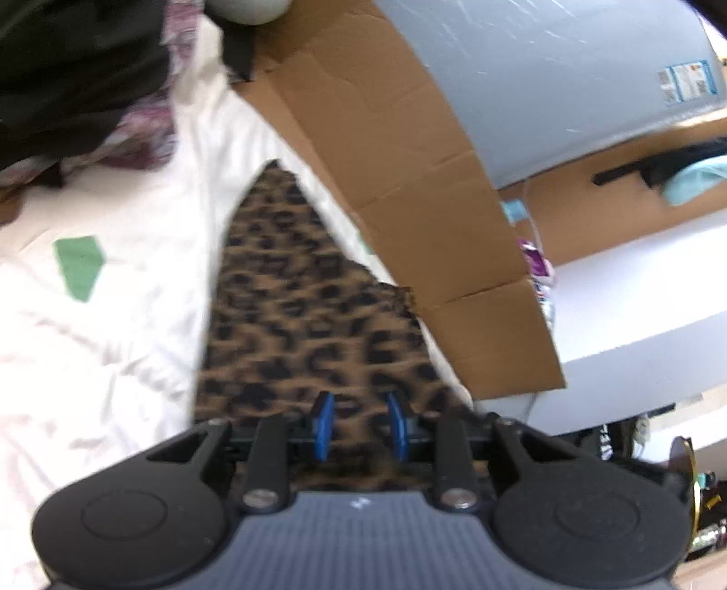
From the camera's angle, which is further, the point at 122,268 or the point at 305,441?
the point at 122,268

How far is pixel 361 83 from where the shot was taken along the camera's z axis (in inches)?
14.76

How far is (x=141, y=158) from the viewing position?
20.4 centimetres

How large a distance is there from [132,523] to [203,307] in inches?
9.09

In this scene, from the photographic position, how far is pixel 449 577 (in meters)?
0.039

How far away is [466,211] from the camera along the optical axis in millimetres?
410

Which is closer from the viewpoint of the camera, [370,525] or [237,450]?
[370,525]

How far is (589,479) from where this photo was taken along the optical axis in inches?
2.23

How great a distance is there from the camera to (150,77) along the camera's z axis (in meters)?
0.163

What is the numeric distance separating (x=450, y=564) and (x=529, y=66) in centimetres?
51.8

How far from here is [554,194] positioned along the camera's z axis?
0.579 metres

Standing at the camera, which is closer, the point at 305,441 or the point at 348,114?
the point at 305,441

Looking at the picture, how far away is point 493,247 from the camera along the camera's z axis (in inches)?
16.35

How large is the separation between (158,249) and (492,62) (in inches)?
18.38

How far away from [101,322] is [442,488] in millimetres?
229

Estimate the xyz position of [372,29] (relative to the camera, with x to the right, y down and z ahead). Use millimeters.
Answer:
(17, -382, 322)

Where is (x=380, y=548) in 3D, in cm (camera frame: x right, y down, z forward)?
(0.4, 3.8, 4.7)
